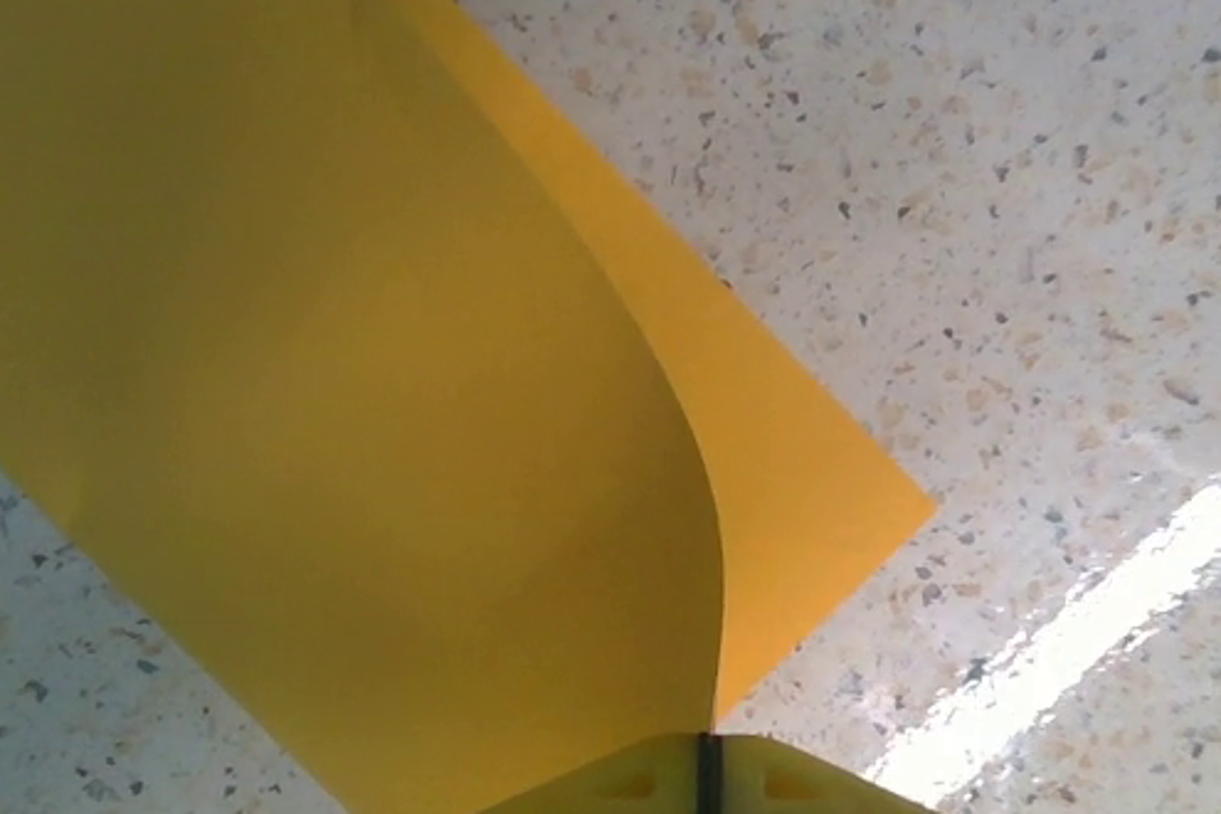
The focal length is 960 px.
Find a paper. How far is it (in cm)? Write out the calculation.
Location: (284, 292)
Endpoints: (72, 533), (524, 81)
Span in the image = √((524 - 72)² + (533 - 81)²) = 639 px
True span ≈ 9.7 cm
Distance = focal length × true span / span in the image = 960 × 9.7 / 639 = 14.6 cm
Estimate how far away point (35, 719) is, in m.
0.15
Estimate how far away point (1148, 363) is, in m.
0.15
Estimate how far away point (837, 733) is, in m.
0.15
